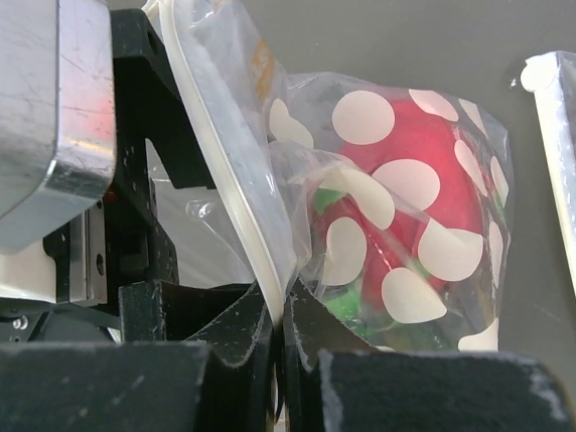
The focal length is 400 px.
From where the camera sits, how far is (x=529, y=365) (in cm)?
3.3

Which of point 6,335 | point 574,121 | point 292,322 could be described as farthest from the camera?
point 6,335

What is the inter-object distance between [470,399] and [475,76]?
0.947ft

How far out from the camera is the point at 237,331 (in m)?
0.083

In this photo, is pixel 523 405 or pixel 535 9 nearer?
pixel 523 405

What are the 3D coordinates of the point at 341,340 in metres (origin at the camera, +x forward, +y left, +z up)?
(0.078, -0.011, -0.025)

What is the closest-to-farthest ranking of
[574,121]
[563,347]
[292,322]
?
1. [292,322]
2. [574,121]
3. [563,347]

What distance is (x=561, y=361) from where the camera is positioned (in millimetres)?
238

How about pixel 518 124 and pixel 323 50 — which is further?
pixel 323 50

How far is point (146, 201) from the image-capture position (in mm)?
149

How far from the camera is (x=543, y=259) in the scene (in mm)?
247

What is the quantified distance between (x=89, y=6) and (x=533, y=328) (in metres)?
0.280

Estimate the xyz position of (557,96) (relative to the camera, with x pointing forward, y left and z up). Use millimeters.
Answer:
(220, -152, 68)

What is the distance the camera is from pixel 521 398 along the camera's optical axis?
31mm

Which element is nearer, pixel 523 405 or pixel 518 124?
pixel 523 405

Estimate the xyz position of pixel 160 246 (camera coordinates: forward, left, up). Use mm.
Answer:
(161, 52, -12)

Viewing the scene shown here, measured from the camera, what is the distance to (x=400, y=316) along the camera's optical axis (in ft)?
0.538

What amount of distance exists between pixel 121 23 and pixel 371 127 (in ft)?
0.335

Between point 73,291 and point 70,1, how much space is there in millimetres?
77

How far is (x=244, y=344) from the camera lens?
2.93 inches

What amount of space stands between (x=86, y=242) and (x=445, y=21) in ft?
0.922

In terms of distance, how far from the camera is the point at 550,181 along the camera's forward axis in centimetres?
24.9

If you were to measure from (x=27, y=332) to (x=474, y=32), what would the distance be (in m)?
0.469
